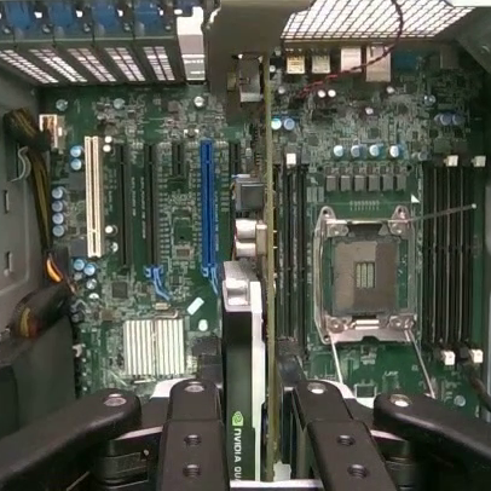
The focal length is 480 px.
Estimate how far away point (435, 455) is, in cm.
9.2
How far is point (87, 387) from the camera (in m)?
0.35
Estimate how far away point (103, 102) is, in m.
0.35
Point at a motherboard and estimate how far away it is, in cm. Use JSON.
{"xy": [379, 161], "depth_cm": 35.1}
